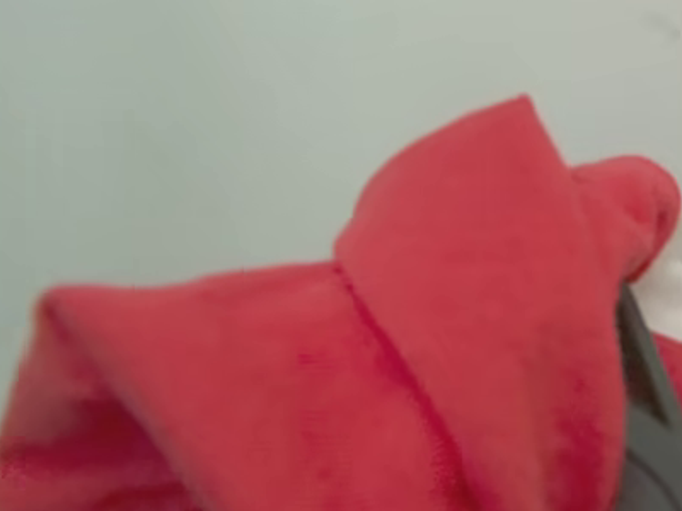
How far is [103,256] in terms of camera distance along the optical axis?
2.627 feet

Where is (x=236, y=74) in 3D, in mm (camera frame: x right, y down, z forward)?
(-76, -138, 669)

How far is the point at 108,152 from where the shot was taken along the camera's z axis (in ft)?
2.441

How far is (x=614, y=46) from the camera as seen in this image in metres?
0.553

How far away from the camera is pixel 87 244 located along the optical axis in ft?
2.620

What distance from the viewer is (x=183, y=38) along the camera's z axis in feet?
2.196

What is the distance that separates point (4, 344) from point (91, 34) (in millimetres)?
327

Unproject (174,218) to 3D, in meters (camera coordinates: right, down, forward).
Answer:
(-0.134, -0.031, 0.754)

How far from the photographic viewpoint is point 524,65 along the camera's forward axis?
58.5cm

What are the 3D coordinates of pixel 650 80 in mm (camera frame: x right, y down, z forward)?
(215, -125, 555)

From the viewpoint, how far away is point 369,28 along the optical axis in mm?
614

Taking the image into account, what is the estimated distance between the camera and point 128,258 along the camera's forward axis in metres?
0.791

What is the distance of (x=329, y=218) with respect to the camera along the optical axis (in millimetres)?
701
